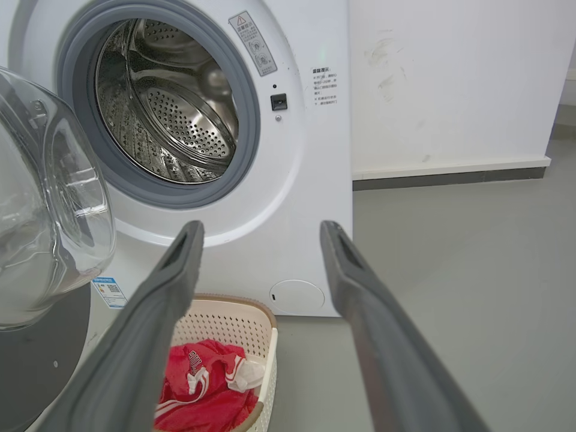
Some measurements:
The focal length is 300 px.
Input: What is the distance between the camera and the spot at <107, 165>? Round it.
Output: 51 centimeters
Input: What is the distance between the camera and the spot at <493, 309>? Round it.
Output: 67 centimeters
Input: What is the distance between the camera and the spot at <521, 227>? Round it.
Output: 87 centimeters
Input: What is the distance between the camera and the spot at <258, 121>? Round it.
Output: 45 centimeters
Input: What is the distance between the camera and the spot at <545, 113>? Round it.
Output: 96 centimeters
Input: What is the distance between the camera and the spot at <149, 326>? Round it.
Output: 7 centimeters
